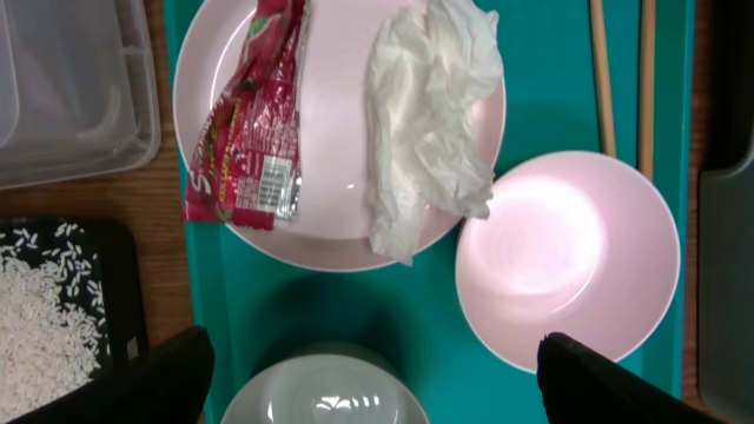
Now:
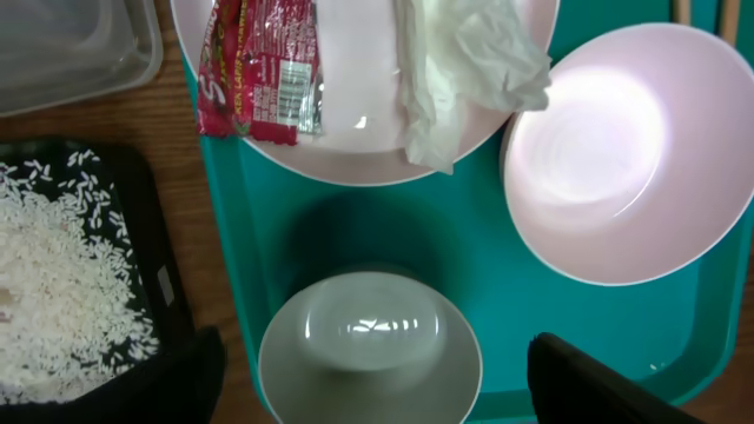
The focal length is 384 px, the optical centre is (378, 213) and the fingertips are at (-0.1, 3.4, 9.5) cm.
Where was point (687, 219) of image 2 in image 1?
[622, 315]
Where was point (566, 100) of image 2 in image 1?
[515, 204]
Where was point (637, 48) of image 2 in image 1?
[572, 169]
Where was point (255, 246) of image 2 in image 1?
[226, 323]
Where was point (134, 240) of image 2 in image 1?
[109, 311]
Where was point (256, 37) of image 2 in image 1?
[244, 135]
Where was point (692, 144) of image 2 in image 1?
[623, 249]
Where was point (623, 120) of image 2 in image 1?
[567, 223]
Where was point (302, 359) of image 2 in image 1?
out of view
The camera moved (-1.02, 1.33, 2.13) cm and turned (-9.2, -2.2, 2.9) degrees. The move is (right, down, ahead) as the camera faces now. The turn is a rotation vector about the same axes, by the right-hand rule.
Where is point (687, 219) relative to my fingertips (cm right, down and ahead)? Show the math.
Match in image 1: (622, 315)
Lens distortion: small
With the camera's turn undone = (622, 315) rotated by (9.2, 2.2, -2.9) degrees = (640, 240)
Parallax in x = 640 - 687 = -47 px
Pixels from centre = 640 - 378 = 262 px
Depth = (focal length * move right - pixels from centre * move ahead) / parallax = (384 * (-1.02) - 262 * 2.13) / (-47) = (-391.68 - 558.06) / (-47) = -949.74 / (-47) = 20.2 cm
Right of the camera: about 16.5 cm
Down from the camera: about 0.3 cm
From the fingertips = (right, down, depth) - fingertips = (16.5, 0.3, 20.2) - (-0.1, 3.4, 9.5) = (16.6, -3.1, 10.7) cm
Would closing now pinch that exact spot? no
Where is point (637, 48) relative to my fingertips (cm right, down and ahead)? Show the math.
Match in image 1: (572, 169)
Lens distortion: small
With the camera's turn undone = (572, 169) rotated by (9.2, 2.2, -2.9) degrees = (594, 92)
Parallax in y = 92 - 48 = 44 px
Pixels from centre = 92 - 213 = -121 px
Depth = (focal length * move down - pixels from centre * move ahead) / parallax = (384 * 1.33 - (-121) * 2.13) / 44 = (510.72 - (-257.73)) / 44 = 768.45 / 44 = 17.5 cm
Right of the camera: about 12.0 cm
Down from the camera: about -7.6 cm
From the fingertips = (right, down, depth) - fingertips = (12.0, -7.6, 17.5) - (-0.1, 3.4, 9.5) = (12.1, -11.0, 8.0) cm
Would closing now pinch that exact spot? no
